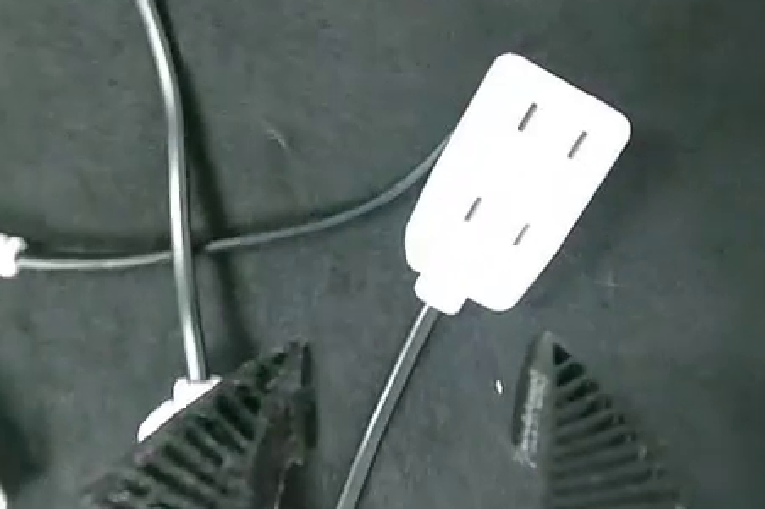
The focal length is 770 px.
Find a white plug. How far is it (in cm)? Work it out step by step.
Position in the image: (532, 153)
Edge pixels: (441, 309), (570, 85)
Span in the image = sqrt((570 - 441)^2 + (309 - 85)^2) = 258 px
True span: about 5.5 cm
Depth = focal length * true span / span in the image = 770 * 5.5 / 258 = 16.4 cm
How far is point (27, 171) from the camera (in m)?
0.19
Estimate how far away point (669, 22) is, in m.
0.17
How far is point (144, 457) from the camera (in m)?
0.10
